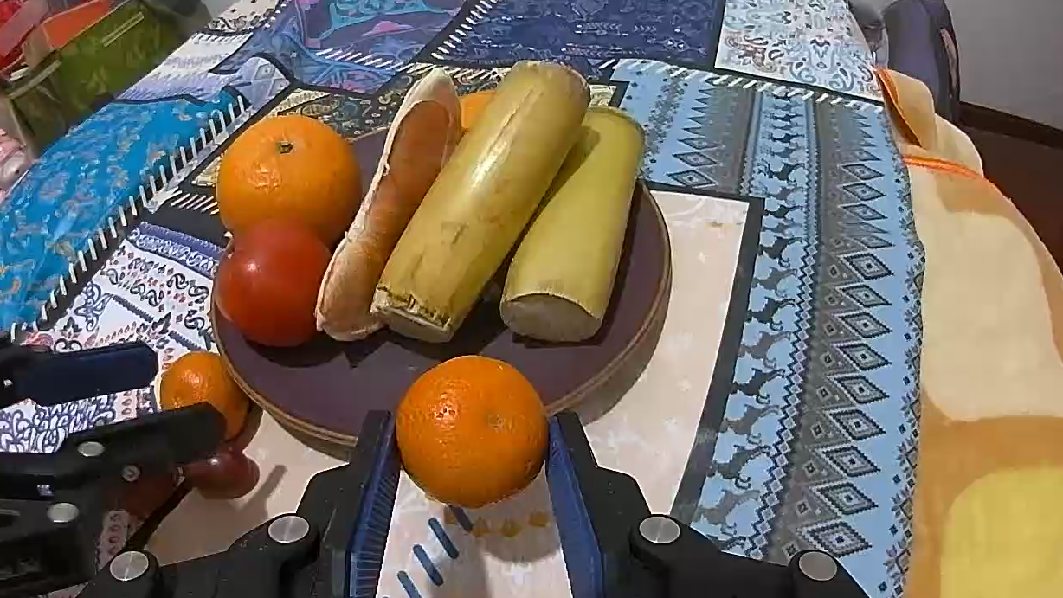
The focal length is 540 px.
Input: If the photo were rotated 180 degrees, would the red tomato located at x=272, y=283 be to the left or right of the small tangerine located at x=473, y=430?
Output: Right.
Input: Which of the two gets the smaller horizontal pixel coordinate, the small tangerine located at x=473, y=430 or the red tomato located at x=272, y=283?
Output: The red tomato.
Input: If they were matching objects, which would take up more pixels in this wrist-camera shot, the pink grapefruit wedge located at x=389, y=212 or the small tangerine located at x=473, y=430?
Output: The small tangerine.
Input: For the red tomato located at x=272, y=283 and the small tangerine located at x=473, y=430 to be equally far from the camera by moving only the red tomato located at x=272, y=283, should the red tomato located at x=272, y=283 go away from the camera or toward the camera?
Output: Toward the camera.
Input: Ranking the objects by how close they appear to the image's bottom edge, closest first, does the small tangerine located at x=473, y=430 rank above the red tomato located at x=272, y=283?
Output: Yes.
